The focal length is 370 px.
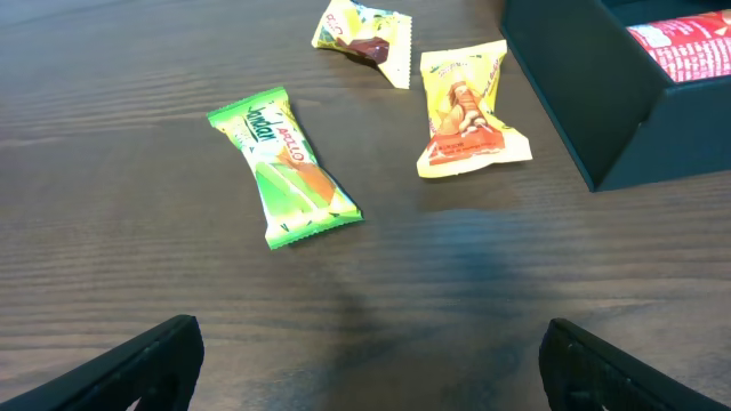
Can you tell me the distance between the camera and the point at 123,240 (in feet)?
0.803

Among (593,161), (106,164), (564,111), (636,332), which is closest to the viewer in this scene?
(636,332)

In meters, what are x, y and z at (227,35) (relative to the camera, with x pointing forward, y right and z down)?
(0.367, -0.140, -0.170)

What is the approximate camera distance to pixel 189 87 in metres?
0.328

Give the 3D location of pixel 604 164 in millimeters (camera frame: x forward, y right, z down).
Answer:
(202, 130, -23)

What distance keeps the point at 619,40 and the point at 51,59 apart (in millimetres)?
498

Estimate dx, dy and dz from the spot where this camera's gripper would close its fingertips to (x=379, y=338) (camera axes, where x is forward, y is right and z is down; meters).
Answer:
(0.096, 0.007, 0.035)

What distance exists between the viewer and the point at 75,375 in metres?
0.063

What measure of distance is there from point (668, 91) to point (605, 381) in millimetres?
142

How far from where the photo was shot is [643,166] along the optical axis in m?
0.197

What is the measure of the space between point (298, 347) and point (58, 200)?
0.222m

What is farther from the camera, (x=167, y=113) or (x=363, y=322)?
(x=167, y=113)

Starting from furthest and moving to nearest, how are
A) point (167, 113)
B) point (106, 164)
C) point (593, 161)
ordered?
point (167, 113) → point (106, 164) → point (593, 161)

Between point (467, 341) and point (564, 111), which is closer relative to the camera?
point (467, 341)

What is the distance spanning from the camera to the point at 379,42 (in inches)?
11.18

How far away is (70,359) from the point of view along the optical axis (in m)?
0.204

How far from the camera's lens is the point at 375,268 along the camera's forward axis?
0.697ft

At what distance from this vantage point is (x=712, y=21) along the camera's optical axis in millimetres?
199

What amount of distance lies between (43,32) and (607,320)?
595mm

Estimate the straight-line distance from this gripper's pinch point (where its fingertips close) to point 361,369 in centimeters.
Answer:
10.1

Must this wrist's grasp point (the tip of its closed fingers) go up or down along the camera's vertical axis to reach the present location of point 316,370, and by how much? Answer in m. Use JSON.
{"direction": "down", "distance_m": 0.049}

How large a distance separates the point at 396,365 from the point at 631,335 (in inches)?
4.51

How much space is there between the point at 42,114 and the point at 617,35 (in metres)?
0.441

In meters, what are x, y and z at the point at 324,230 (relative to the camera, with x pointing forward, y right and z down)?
(0.217, -0.025, 0.014)

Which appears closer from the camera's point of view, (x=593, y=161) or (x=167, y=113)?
(x=593, y=161)

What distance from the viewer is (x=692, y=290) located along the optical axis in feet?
0.609

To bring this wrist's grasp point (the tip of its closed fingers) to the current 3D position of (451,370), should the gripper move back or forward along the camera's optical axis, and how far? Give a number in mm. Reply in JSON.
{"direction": "forward", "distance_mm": 84}
